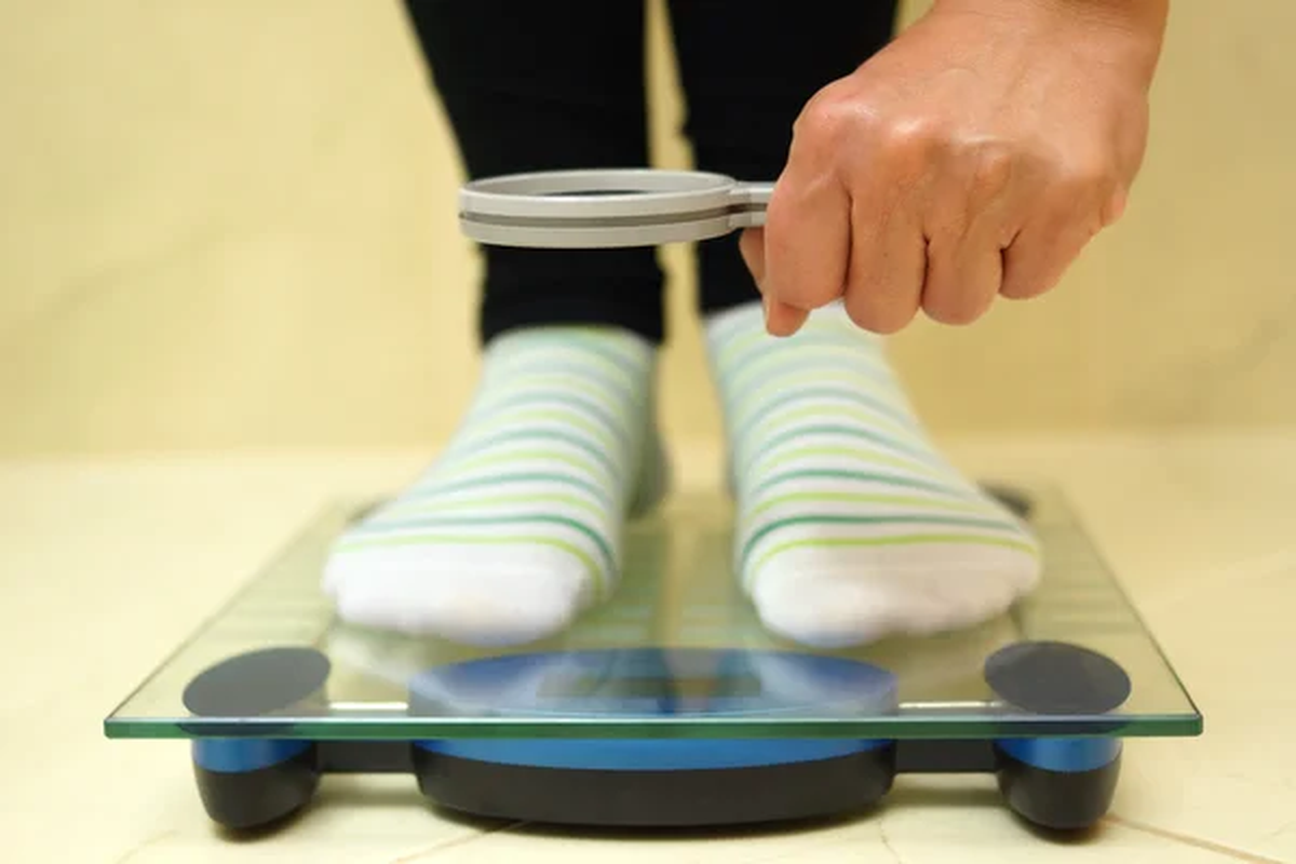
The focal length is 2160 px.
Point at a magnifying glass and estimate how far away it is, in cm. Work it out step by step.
Location: (608, 208)
Endpoints: (461, 212), (767, 204)
Size in pixels = sqrt((767 - 461)^2 + (212 - 204)^2) = 306 px
Real size: about 8.6 cm
Distance from the camera = focal length * real size / size in pixels = 2160 * 8.6 / 306 = 60.7 cm
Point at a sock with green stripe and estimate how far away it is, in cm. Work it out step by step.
Location: (849, 491)
Endpoints: (720, 314), (949, 629)
Size in pixels = sqrt((949 - 720)^2 + (629 - 314)^2) = 389 px
Real size: about 12.7 cm
Distance from the camera = focal length * real size / size in pixels = 2160 * 12.7 / 389 = 70.5 cm
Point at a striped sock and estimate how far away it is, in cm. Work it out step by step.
Location: (515, 500)
Endpoints: (394, 629), (649, 344)
Size in pixels = sqrt((649 - 394)^2 + (629 - 344)^2) = 382 px
Real size: about 12.7 cm
Distance from the camera = focal length * real size / size in pixels = 2160 * 12.7 / 382 = 71.8 cm
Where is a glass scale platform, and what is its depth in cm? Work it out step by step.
Location: (666, 692)
Endpoints: (104, 726), (1184, 692)
Size in pixels = sqrt((1184 - 104)^2 + (726 - 692)^2) = 1081 px
Real size: about 31.3 cm
Distance from the camera = focal length * real size / size in pixels = 2160 * 31.3 / 1081 = 62.5 cm
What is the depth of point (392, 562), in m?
0.693
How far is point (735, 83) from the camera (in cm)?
79.0
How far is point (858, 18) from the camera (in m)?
0.778
